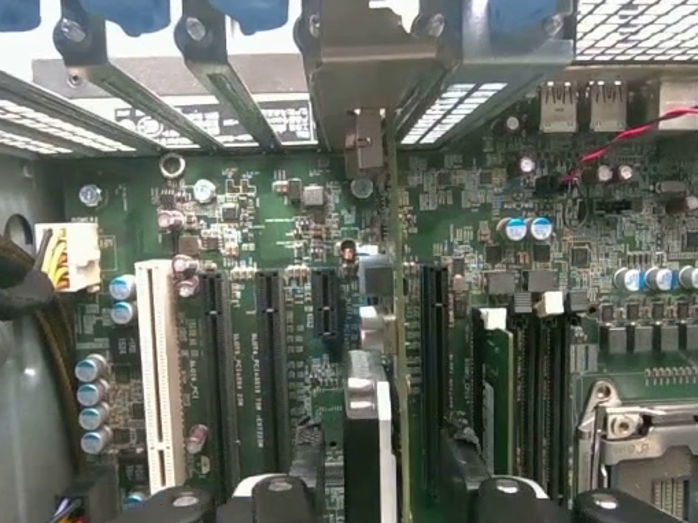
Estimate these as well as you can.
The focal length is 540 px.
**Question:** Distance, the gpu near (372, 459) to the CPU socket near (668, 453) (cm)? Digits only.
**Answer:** 15.0

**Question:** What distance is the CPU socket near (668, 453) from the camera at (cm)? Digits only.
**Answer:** 21.1

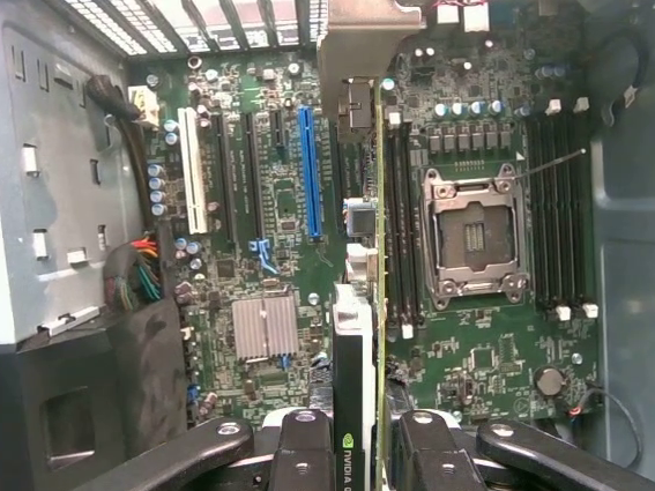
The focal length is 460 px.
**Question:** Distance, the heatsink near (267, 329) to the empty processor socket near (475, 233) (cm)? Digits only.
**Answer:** 16.7

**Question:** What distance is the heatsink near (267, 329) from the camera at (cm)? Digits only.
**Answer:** 33.0

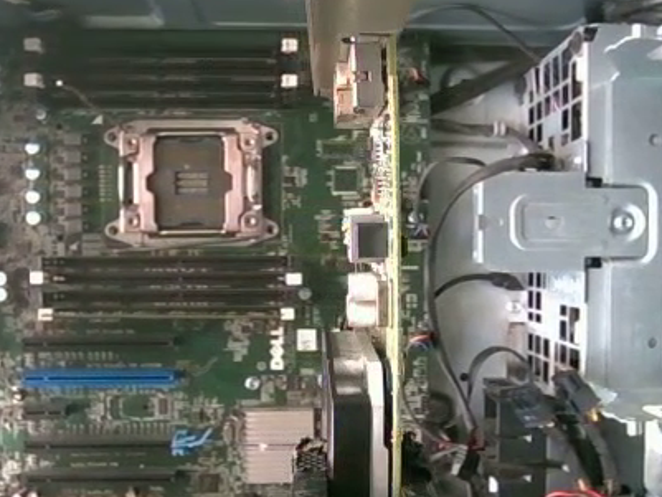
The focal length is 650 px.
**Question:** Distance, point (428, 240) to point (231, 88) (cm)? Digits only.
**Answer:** 14.8

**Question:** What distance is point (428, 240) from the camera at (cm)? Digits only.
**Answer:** 39.1

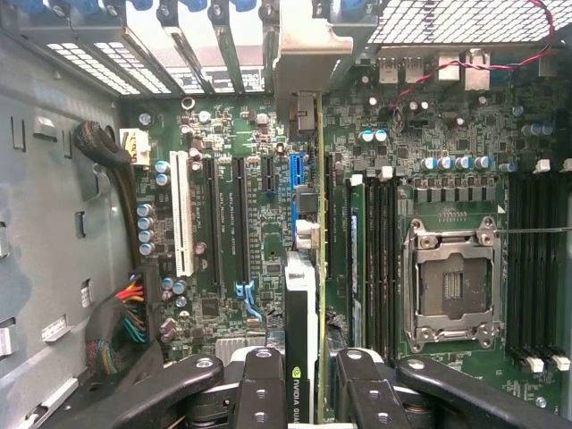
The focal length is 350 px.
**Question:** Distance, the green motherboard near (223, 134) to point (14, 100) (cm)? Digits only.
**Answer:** 12.7

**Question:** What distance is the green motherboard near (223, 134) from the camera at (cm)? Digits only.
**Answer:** 25.1

